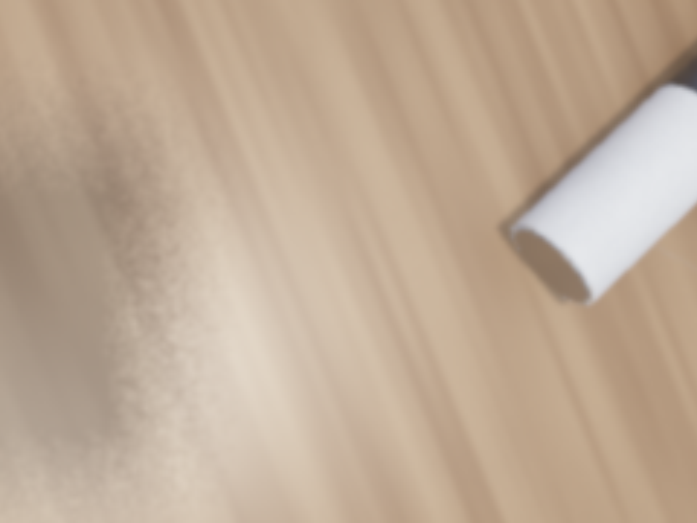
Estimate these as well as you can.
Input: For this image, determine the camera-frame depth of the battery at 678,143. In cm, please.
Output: Around 16.2 centimeters.
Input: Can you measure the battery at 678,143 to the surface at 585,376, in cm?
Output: Approximately 3.4 centimeters.
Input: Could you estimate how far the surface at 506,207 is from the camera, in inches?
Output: It's roughly 6.7 inches from the lens.
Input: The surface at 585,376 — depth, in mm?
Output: Around 172 millimeters.
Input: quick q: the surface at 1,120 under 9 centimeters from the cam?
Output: No
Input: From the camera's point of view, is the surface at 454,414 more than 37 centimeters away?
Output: No
